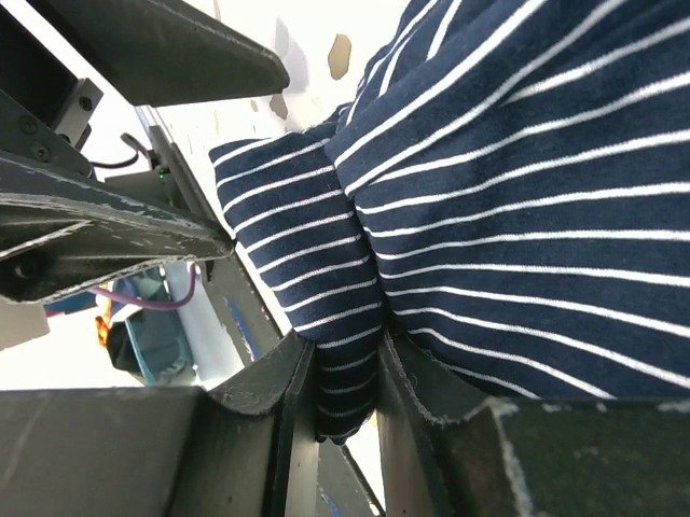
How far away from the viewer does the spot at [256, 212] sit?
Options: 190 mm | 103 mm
103 mm
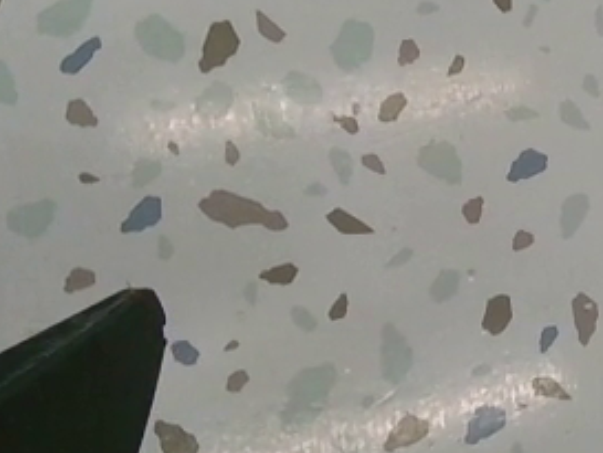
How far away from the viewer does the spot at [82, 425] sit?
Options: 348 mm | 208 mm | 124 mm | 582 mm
124 mm
